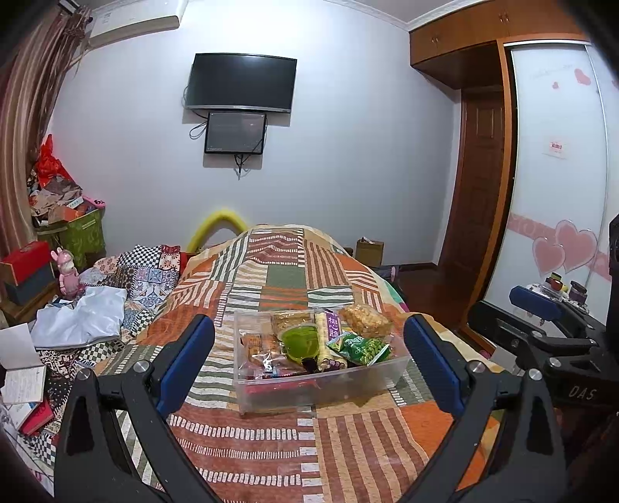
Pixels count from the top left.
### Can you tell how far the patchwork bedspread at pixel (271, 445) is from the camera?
About 215 mm.

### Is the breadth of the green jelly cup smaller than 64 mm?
Yes.

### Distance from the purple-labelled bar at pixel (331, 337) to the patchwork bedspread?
About 174 mm.

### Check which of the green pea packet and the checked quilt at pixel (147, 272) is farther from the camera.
The checked quilt.

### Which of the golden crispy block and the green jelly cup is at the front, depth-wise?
The green jelly cup.

